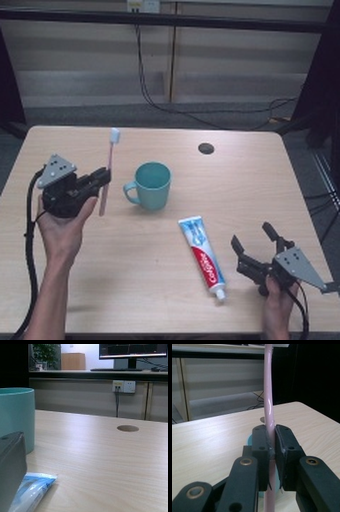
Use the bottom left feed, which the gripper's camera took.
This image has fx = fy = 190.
Looking through the camera, the tube at (28, 493) is about 18.8 cm away.
Looking through the camera, the mug at (5, 417) is about 27.2 cm away.
Looking through the camera, point (10, 407) is about 26.9 cm away.
Looking through the camera, point (48, 405) is about 175.5 cm away.
